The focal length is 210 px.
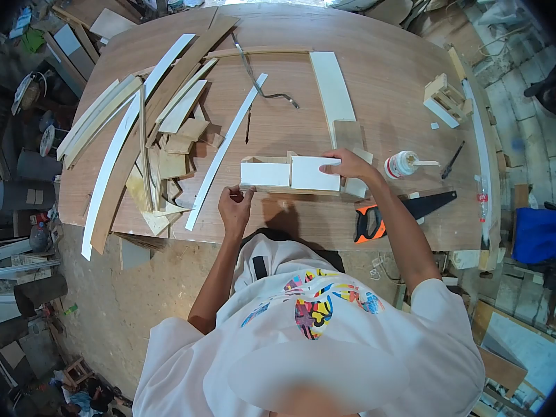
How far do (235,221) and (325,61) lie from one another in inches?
27.97

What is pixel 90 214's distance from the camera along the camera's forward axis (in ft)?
2.189

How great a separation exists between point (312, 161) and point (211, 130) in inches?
15.57

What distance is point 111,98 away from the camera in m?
0.651

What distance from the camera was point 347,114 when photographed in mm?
681

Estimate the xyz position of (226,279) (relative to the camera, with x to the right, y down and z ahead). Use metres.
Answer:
(-0.111, 0.154, 0.436)

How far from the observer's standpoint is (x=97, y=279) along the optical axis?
139.8cm

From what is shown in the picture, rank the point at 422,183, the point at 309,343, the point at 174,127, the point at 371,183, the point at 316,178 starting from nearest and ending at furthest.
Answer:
1. the point at 309,343
2. the point at 371,183
3. the point at 316,178
4. the point at 174,127
5. the point at 422,183

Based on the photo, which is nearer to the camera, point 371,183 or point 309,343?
point 309,343

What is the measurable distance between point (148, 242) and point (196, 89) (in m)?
1.118

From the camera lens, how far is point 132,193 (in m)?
0.675

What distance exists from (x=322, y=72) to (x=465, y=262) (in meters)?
1.050

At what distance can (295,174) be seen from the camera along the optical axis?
0.515m

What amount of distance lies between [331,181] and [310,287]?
0.893ft

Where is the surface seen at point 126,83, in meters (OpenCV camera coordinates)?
(-0.671, -0.573, 0.654)

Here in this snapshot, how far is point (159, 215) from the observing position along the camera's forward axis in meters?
0.658

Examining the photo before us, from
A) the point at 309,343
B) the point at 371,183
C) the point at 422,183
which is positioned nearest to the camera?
the point at 309,343

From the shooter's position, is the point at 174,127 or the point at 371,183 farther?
the point at 174,127

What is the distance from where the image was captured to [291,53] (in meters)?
0.697

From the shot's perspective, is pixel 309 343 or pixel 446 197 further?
pixel 446 197

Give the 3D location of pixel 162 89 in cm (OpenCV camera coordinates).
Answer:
(-46.0, -48.8, 67.3)

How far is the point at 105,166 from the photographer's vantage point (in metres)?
0.670

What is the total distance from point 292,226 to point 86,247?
92.6 cm
